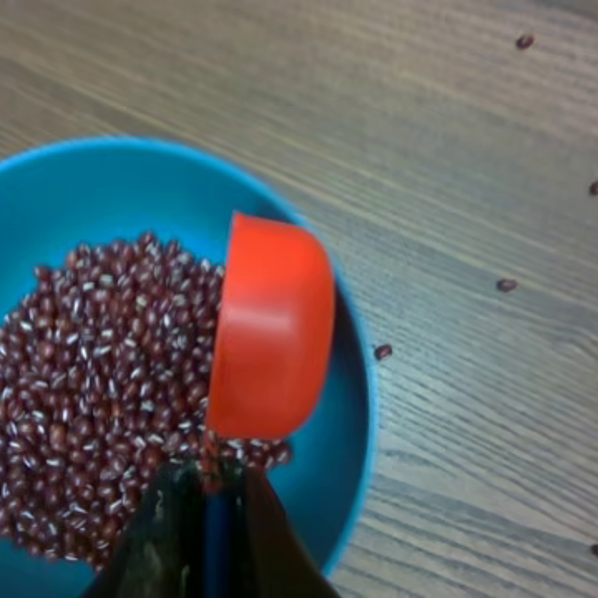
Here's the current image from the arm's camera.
If this photo were rotated 360 degrees, which side would the blue bowl near 93,190 be on, left or right? Answer: left
Suppose the blue bowl near 93,190 gets nudged to the right in the picture; would it end up more centred? Answer: yes
